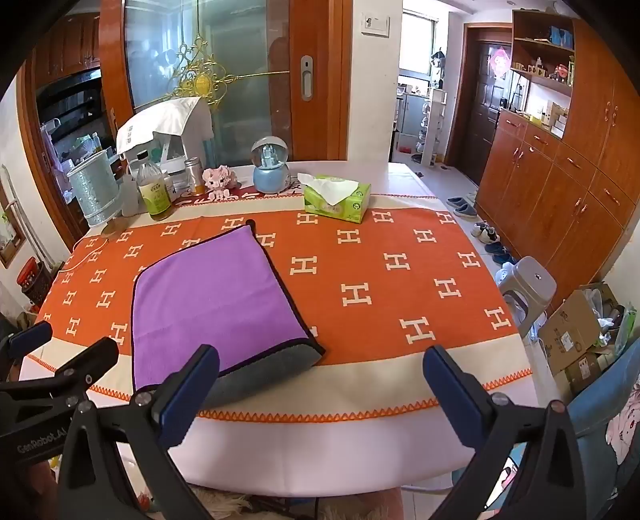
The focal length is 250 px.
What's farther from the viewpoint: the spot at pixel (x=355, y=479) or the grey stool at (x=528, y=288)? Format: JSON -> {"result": "grey stool at (x=528, y=288)"}
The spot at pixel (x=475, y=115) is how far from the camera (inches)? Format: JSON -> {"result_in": 82.3}
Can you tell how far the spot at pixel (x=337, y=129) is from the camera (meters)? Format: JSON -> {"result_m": 0.721}
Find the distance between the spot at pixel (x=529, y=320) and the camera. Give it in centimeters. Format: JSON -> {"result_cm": 89.8}
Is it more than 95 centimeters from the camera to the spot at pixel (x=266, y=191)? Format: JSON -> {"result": false}
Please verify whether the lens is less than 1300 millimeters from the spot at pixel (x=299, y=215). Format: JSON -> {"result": true}
